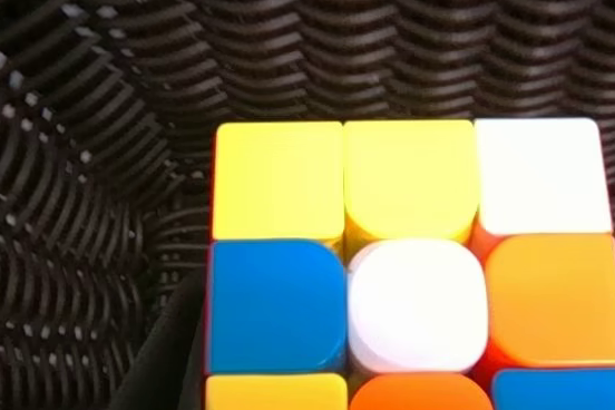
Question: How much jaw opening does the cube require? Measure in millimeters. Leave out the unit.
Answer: 19

